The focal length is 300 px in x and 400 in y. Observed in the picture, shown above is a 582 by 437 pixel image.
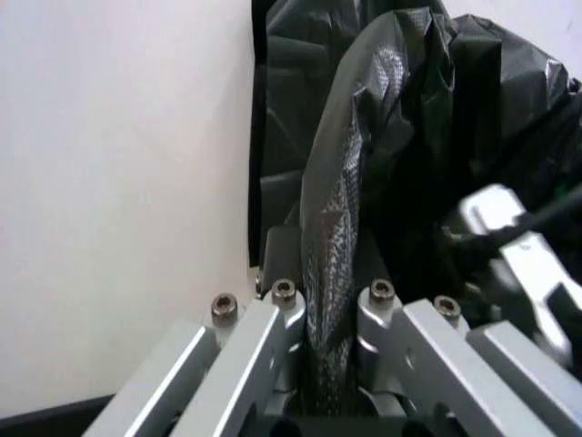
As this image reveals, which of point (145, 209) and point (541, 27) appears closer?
point (145, 209)

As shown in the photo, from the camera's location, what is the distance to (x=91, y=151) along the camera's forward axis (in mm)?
341

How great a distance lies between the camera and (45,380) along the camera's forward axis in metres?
0.394

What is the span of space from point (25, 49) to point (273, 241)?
34.5cm

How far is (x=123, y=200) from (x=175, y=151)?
0.080 metres

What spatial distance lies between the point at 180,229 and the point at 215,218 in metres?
0.047

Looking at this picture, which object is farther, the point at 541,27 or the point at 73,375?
the point at 541,27

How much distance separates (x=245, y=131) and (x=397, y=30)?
0.946 ft

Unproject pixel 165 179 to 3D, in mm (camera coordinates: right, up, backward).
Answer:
(-158, 38, -377)

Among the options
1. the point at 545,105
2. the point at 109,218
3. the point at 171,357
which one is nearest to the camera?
the point at 171,357

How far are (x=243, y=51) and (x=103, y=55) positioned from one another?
156mm

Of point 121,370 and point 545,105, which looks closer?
point 545,105

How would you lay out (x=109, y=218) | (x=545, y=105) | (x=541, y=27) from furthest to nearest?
(x=541, y=27) > (x=109, y=218) > (x=545, y=105)

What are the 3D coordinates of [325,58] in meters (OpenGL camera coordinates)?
(0.045, 0.149, -0.363)

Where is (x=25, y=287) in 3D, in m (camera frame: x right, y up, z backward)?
(-0.321, -0.062, -0.355)

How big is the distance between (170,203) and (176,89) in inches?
4.28

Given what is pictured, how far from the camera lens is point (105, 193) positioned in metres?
0.358

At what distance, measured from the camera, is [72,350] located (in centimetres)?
39.5

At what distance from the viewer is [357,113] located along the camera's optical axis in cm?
11.2

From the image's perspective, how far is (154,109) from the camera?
35.1cm

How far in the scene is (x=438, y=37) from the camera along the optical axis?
0.446ft

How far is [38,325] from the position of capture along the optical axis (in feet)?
1.222

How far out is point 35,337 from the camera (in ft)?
1.228
